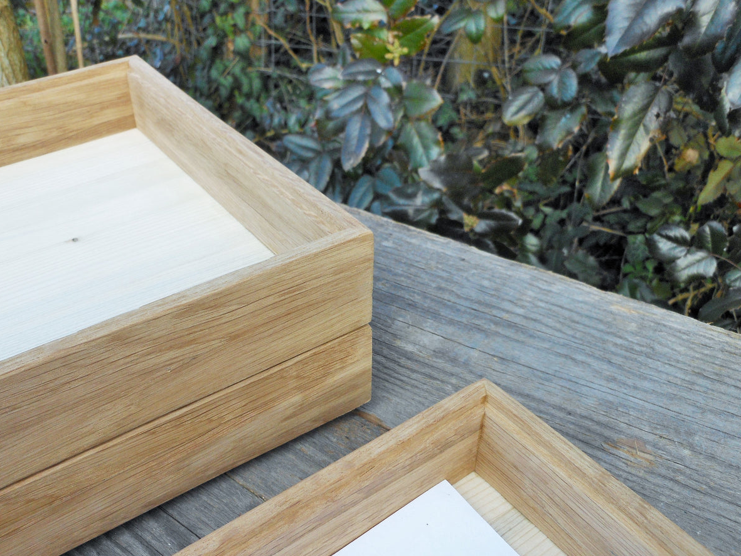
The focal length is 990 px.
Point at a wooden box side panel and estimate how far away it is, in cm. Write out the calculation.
Location: (231, 166)
Opposite edges: (128, 79), (324, 235)
Span in pixels = √((324 − 128)² + (235 − 79)²) = 251 px
Physical span ≈ 17.5 cm
Depth = focal length × physical span / span in pixels = 990 × 17.5 / 251 = 69.0 cm
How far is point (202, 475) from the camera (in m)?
0.622
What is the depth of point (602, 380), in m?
0.682
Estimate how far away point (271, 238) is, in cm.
67.0
